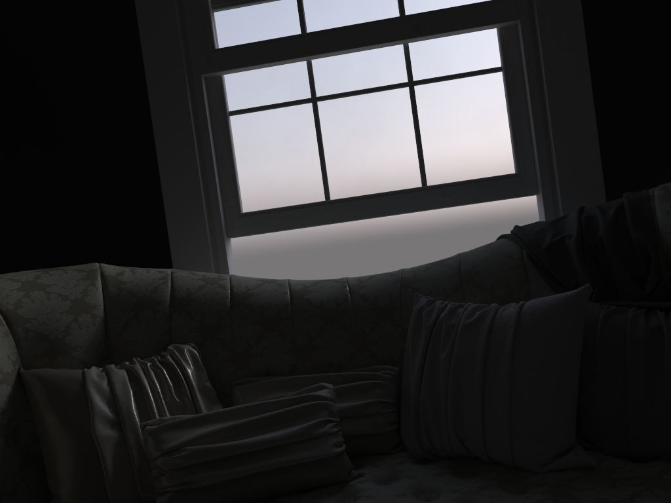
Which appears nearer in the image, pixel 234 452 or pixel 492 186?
pixel 234 452

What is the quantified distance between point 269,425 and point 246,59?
1.64 m

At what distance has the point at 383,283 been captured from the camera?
6.64 feet

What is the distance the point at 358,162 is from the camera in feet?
8.39

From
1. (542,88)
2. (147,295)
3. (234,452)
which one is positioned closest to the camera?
(234,452)

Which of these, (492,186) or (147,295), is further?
(492,186)

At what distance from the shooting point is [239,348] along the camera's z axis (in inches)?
76.3

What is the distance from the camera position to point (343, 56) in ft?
8.36

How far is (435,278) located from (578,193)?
0.83 meters

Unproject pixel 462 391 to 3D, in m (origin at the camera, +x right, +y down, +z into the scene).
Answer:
(0.34, 0.34, 1.55)

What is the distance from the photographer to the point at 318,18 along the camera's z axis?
2498mm

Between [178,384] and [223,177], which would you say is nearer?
[178,384]

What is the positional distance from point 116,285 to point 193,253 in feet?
1.91

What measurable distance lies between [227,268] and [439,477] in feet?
4.60

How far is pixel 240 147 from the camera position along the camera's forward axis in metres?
2.61

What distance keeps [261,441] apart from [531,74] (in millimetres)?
1835

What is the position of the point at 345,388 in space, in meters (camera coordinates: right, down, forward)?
(0.03, 0.38, 1.75)

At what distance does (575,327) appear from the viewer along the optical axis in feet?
4.95

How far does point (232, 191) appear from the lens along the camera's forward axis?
2591mm

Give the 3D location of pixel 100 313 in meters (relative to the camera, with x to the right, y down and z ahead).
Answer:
(-0.77, 0.16, 1.90)

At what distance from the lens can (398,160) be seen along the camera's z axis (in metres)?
2.54

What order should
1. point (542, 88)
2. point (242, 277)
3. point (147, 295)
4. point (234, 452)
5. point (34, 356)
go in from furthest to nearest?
1. point (542, 88)
2. point (242, 277)
3. point (147, 295)
4. point (34, 356)
5. point (234, 452)

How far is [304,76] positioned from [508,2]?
0.90m
